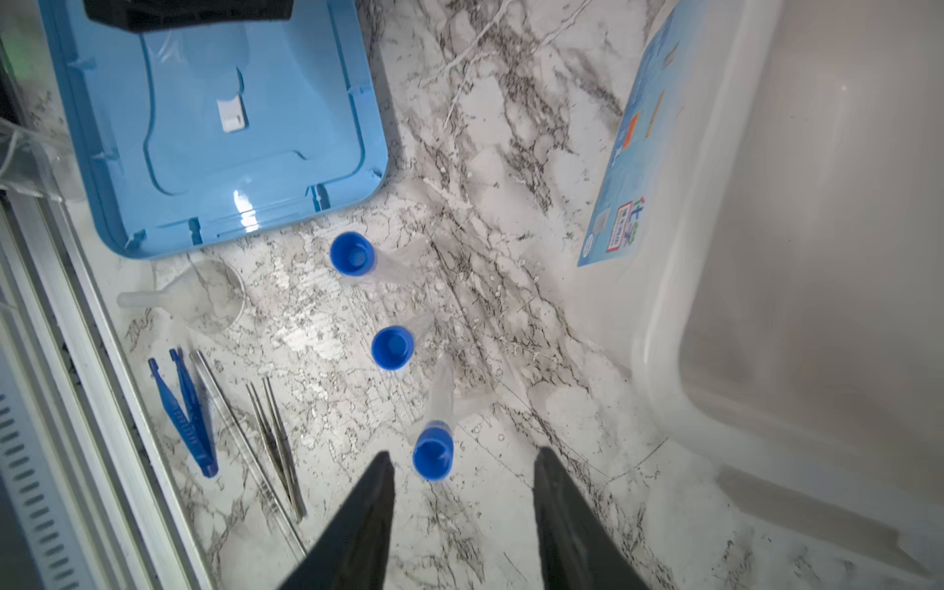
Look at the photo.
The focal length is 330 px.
Relative to the camera, the blue lid @ (434, 443) sits at a depth of 13.0 centimeters.
From where the picture was taken, the silver tweezers is about 28.5 centimeters away.
The estimated depth of the white plastic tub from the camera is 29.0 centimeters.
